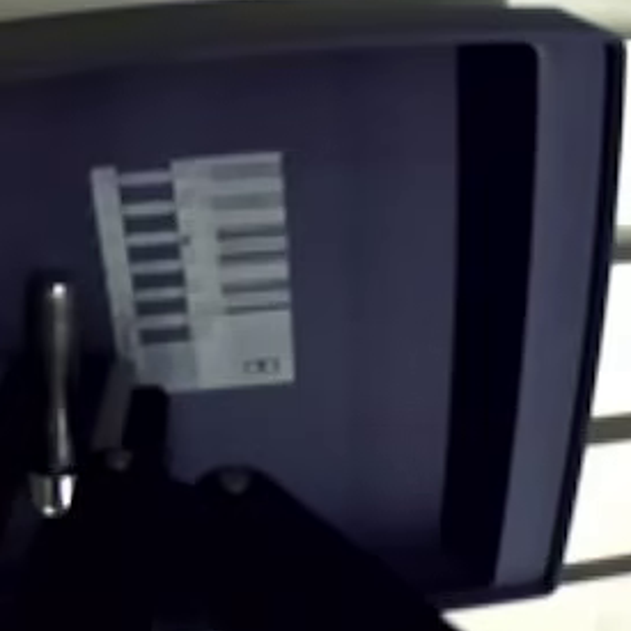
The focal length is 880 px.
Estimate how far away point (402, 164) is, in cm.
16.2
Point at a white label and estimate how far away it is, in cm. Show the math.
Location: (191, 216)
Endpoints: (106, 280), (287, 267)
Size in the image = √((287 − 106)² + (280 − 267)²) = 181 px
True size ≈ 3.5 cm
Depth = focal length × true size ÷ size in the image = 880 × 3.5 ÷ 181 = 17.0 cm
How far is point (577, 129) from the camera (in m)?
0.137
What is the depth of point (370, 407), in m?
0.187
